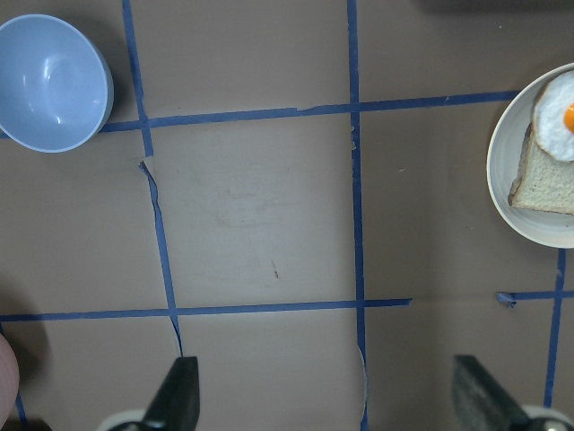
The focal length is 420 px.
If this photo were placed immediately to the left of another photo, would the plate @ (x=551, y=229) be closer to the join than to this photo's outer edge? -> yes
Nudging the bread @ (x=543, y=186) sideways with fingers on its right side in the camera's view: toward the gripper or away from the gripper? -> toward the gripper
